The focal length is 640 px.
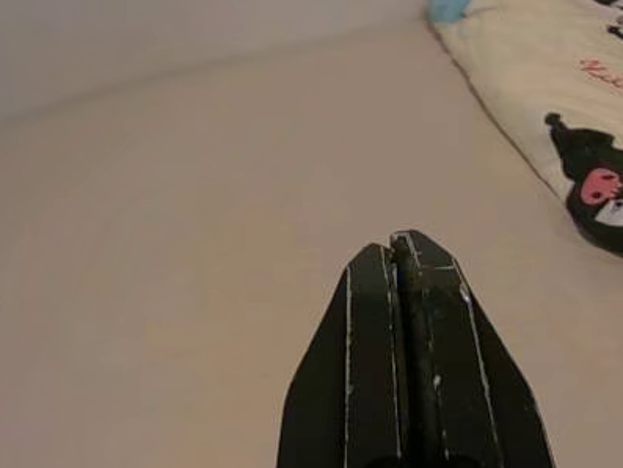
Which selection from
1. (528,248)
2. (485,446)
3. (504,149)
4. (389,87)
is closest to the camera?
(485,446)

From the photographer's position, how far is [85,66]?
0.906 metres

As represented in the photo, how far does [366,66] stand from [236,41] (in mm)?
195

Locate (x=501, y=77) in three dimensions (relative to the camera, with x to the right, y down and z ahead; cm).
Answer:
(21.7, -17.8, 71.6)

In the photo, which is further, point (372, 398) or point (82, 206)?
point (82, 206)

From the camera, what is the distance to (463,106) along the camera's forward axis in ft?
2.469

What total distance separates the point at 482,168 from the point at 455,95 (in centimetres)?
14.4

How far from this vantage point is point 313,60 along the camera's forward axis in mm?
884

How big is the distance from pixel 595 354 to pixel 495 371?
46.8 cm

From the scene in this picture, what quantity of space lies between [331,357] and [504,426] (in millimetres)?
22

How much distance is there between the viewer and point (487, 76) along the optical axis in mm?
734

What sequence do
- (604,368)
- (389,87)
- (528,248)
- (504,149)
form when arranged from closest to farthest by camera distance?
(604,368) → (528,248) → (504,149) → (389,87)

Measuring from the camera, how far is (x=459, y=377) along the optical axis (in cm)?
7.3

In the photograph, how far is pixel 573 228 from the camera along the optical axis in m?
0.586

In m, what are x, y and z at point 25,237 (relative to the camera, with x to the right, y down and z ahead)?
(-0.330, 0.003, 0.773)

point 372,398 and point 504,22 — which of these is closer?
point 372,398

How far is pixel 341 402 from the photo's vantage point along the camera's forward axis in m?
0.074

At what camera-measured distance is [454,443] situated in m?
0.067

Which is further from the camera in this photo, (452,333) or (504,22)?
(504,22)

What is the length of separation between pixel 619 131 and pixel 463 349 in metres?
0.595

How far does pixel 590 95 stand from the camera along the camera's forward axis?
0.646 metres

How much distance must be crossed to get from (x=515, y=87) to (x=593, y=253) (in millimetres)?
223

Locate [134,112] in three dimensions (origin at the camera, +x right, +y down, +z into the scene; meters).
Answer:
(-0.239, -0.165, 0.882)
